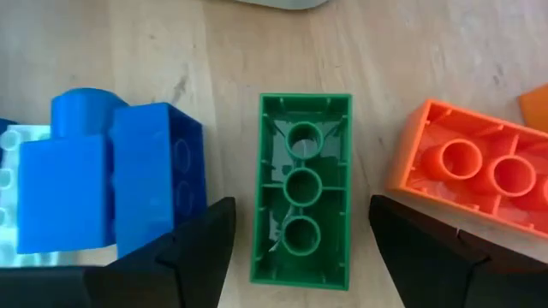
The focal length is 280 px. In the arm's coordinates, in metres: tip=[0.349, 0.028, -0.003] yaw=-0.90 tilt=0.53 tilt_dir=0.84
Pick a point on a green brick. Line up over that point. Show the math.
Green brick: pixel (301, 228)
Spot straight below the gripper: (301, 205)
Gap right in the image ≈ 0.000 m
Gap up in the image ≈ -0.008 m
Image right, in the arm's axes = (cos(yaw), sin(yaw)) = (cos(-0.90), sin(-0.90)) = (0.622, -0.783)
Image up, in the arm's axes = (-sin(yaw), cos(yaw)) = (0.783, 0.622)
Move = gap right · image right + gap up · image up = 0.000 · (0.622, -0.783) + (-0.008) · (0.783, 0.622) = (-0.006, -0.005) m
Goal = tip + move = (0.349, 0.028) + (-0.006, -0.005) = (0.343, 0.023) m
Length of the move = √((-0.006)² + (-0.005)²) = 0.008 m
Lined up before the move (within 0.02 m)? 0.008 < 0.02, so yes
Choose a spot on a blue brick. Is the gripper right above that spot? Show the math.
Blue brick: pixel (65, 216)
Spot straight below the gripper: (301, 205)
Gap right in the image ≈ -0.075 m
Gap up in the image ≈ -0.004 m
Image right, in the arm's axes = (cos(yaw), sin(yaw)) = (cos(-0.90), sin(-0.90)) = (0.622, -0.783)
Image up, in the arm's axes = (-sin(yaw), cos(yaw)) = (0.783, 0.622)
Move = gap right · image right + gap up · image up = -0.075 · (0.622, -0.783) + (-0.004) · (0.783, 0.622) = (-0.050, 0.056) m
Goal = tip + move = (0.349, 0.028) + (-0.050, 0.056) = (0.299, 0.084) m
Length of the move = √((-0.050)² + 0.056²) = 0.075 m
Lined up (within 0.02 m)? 0.075 ≥ 0.02, so no
